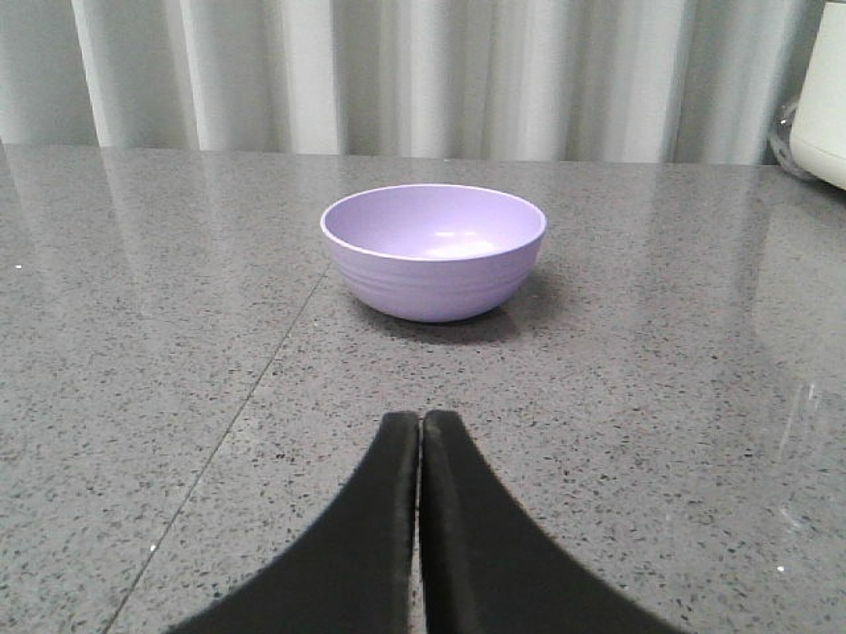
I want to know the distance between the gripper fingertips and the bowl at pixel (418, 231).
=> 332 mm
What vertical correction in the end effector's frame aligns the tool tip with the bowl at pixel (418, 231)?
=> 48 mm down
